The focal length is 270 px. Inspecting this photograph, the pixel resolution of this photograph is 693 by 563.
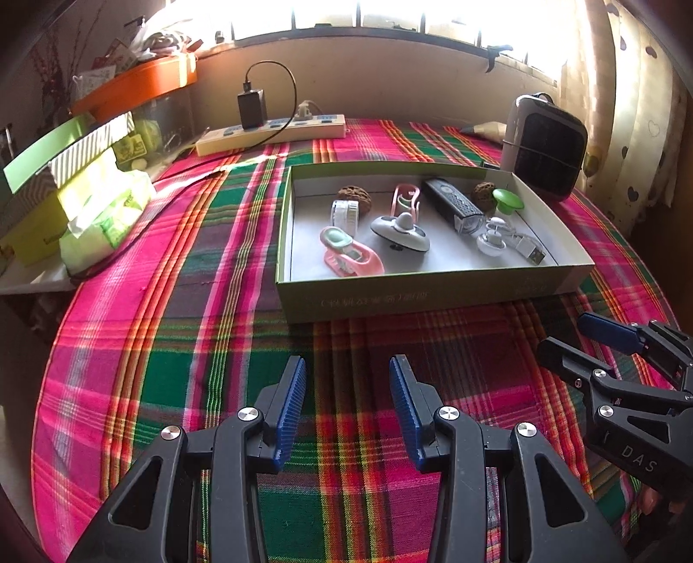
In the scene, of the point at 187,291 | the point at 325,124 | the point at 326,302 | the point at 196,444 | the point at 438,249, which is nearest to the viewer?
the point at 196,444

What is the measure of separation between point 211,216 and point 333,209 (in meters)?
0.133

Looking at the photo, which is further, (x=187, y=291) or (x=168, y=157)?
(x=168, y=157)

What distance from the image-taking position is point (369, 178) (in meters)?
0.233

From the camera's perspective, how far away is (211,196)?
0.842ft

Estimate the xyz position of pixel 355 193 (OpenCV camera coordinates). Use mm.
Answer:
(7, -81, 204)

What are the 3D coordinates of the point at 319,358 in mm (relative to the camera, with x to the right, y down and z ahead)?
(-15, 35, 142)

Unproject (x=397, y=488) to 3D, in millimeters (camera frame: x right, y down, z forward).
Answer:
(24, 89, 98)

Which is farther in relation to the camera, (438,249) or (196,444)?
(438,249)

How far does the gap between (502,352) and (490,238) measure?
0.091 meters

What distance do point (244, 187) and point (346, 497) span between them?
11.53 inches

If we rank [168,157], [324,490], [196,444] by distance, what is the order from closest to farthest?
[196,444] → [324,490] → [168,157]

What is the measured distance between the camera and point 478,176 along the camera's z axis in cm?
23.7

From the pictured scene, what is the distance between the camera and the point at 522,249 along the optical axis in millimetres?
191

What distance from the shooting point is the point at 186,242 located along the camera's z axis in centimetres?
20.9

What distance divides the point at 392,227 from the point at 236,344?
0.411 feet

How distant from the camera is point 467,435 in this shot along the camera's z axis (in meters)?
0.067

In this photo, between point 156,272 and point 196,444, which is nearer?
point 196,444

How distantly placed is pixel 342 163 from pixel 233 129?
0.975 ft

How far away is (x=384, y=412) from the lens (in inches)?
4.85

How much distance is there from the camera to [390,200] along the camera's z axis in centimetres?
23.8

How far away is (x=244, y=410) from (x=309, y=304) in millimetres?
71

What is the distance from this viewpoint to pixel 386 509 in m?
0.092
